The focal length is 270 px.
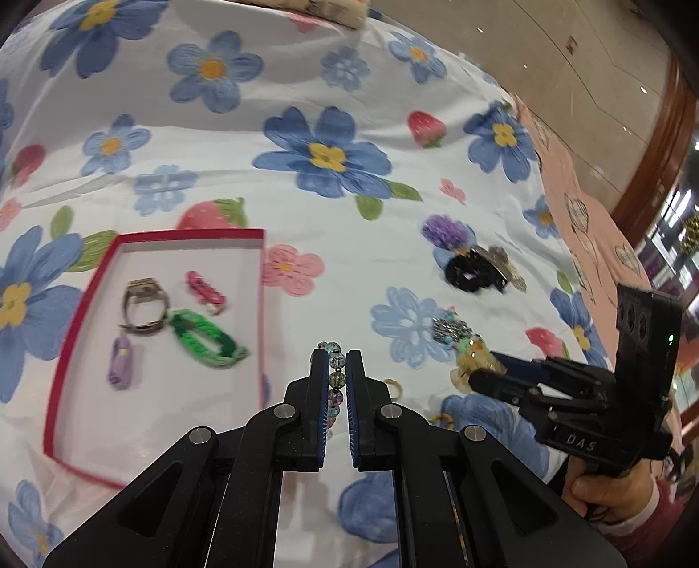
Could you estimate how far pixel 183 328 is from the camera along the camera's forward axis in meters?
0.223

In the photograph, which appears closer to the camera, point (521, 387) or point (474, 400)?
point (521, 387)

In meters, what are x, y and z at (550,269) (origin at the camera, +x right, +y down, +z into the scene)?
(0.501, -0.039, 0.547)

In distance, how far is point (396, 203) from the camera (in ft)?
1.570

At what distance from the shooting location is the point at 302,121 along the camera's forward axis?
1.583 feet

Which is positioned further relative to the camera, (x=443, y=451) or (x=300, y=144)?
(x=300, y=144)

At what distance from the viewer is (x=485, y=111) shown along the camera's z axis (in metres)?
0.593

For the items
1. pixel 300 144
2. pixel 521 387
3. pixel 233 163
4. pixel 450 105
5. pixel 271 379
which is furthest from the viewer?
pixel 450 105

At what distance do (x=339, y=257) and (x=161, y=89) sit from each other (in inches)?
17.51

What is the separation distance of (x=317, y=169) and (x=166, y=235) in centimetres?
29.4

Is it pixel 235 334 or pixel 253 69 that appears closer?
pixel 235 334

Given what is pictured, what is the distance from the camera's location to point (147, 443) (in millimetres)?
151

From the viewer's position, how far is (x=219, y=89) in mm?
364

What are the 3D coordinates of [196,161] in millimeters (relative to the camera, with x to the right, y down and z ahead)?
(-258, -212, 383)

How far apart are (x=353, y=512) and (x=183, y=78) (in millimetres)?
630

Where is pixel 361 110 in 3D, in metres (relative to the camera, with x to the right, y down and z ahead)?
(0.032, -0.386, 0.525)

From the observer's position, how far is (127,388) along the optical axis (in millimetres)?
174

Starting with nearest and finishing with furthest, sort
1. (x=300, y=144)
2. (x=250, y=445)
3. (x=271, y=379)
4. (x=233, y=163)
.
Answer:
(x=250, y=445) < (x=271, y=379) < (x=233, y=163) < (x=300, y=144)

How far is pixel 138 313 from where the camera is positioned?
0.748 feet

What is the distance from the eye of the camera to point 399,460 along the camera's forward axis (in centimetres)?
6.2

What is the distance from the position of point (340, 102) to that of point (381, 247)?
36.0 cm

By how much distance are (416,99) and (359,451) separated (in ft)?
2.340

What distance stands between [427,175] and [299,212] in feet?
1.207
